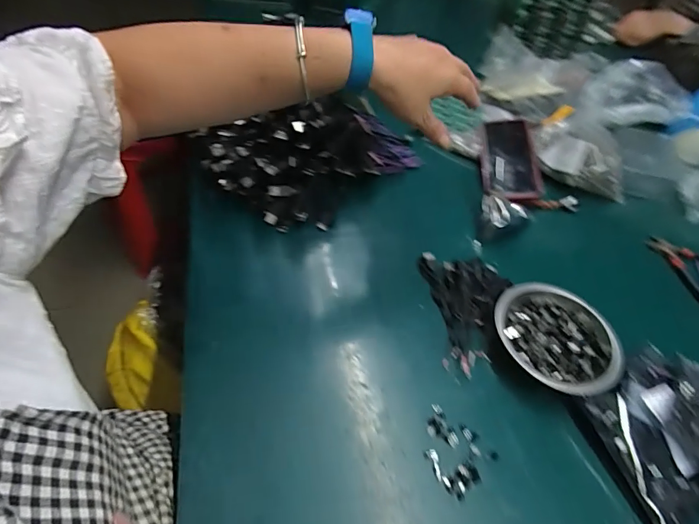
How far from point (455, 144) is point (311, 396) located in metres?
0.505

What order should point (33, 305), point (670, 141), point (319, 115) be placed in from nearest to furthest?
point (33, 305) < point (319, 115) < point (670, 141)

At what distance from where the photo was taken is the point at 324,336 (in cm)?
45.4

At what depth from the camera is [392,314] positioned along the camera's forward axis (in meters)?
0.486

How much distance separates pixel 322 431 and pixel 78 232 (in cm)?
115.4

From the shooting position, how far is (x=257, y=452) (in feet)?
1.216

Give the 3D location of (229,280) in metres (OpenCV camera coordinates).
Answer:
(-0.143, 0.022, 0.489)

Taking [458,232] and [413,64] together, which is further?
[458,232]

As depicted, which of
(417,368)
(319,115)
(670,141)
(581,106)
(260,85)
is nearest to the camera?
(260,85)

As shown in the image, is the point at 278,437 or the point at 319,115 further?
the point at 319,115

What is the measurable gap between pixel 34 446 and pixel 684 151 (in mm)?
970

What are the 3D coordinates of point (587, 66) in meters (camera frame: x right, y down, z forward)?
(0.518, -0.425, 0.890)

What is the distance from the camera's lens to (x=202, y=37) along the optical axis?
332mm

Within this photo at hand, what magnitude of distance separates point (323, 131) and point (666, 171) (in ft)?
2.200

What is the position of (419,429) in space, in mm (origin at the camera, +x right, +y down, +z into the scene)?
(68, 163, 397)

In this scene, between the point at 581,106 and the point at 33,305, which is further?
the point at 581,106

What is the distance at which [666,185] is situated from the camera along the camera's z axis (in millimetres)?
691

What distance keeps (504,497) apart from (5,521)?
35.6 centimetres

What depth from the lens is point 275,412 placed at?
0.398 metres

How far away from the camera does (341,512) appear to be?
13.57 inches

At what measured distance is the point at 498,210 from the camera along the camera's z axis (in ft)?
1.894

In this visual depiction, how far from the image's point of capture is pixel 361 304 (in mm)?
488

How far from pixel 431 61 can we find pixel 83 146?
0.293 meters
